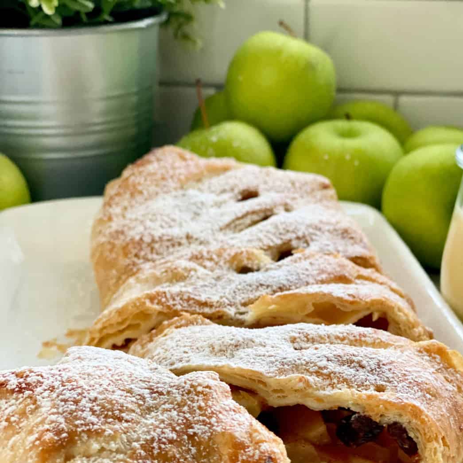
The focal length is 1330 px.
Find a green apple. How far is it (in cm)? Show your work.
Position in the image: (423, 200)
Edge pixels: (419, 259), (427, 146)
Apparent span = √((427 − 419)² + (259 − 146)²) = 113 px
True span ≈ 6.8 cm
Depth = focal length × true span / apparent span = 1330 × 6.8 / 113 = 80.0 cm
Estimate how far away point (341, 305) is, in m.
0.610
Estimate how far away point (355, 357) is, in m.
0.551
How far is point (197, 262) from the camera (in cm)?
66.1
